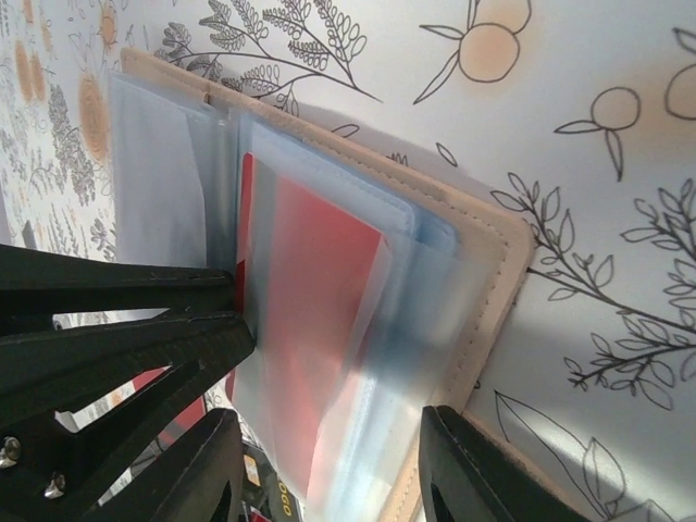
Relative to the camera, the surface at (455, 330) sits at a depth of 8.9 cm.
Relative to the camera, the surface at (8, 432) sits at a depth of 10.7 cm.
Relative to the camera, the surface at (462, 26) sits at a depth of 7.9 cm.
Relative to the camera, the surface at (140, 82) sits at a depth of 14.9 cm.
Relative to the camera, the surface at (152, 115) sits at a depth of 14.2 cm.
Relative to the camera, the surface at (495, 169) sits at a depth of 8.0 cm.
